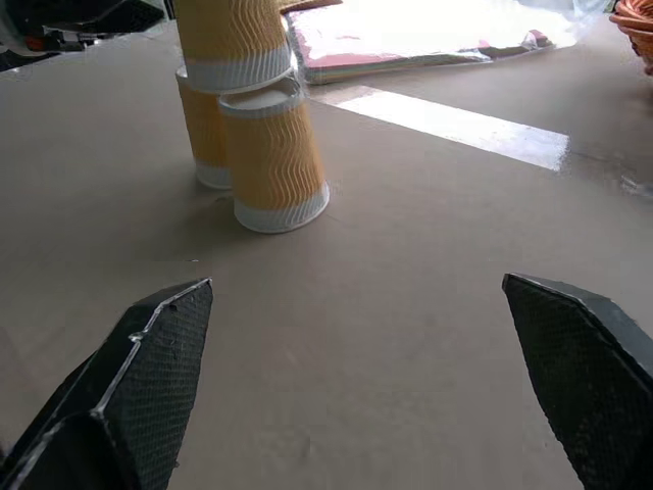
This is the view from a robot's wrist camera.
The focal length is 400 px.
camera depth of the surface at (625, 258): 224 millimetres
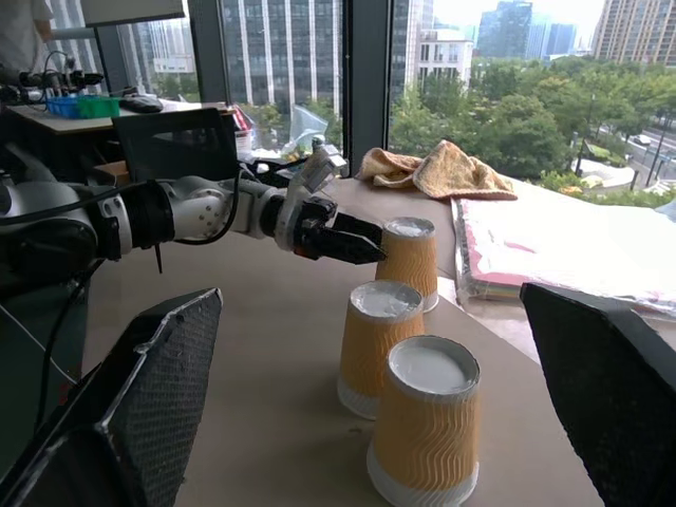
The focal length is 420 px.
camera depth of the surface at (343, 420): 305 millimetres
